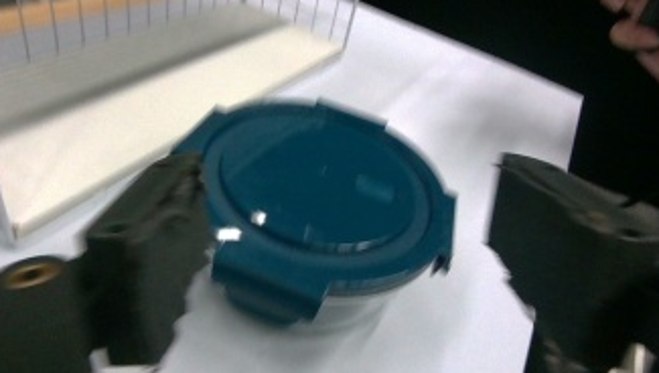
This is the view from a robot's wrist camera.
Estimate how far the spot at column 374, row 19 lies from the container near column 325, row 197 in the physical scene.
A) 49.8 centimeters
B) 110.6 centimeters
C) 33.4 centimeters
D) 74.2 centimeters
A
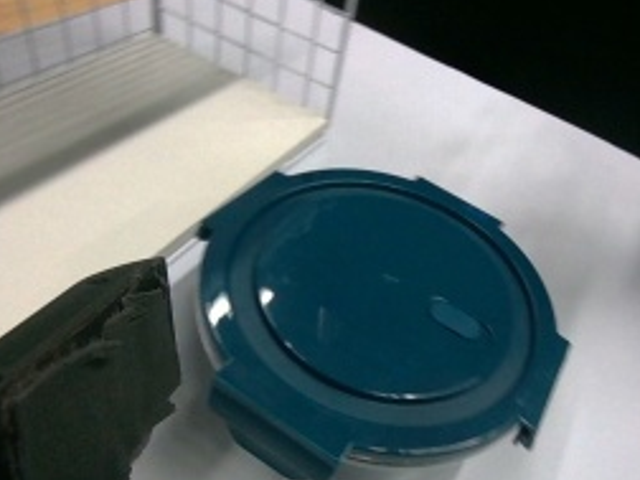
Estimate how far the spot at column 24, row 285 lies from the lid near column 379, row 308 in the physical scene.
A) 10.6 centimeters
B) 16.1 centimeters
B
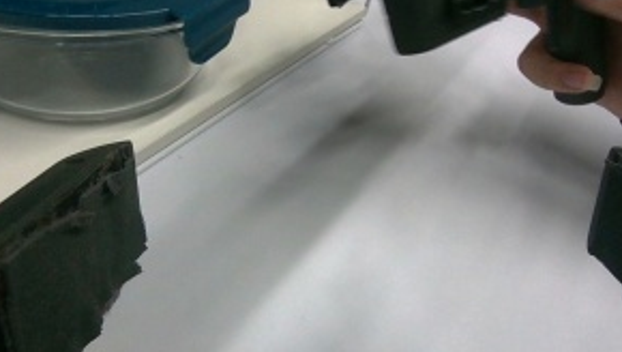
Estimate how far the spot at column 361, row 13 lies from the spot at column 417, row 288 in the physical scene.
A) 23.5 centimeters
B) 16.2 centimeters
A
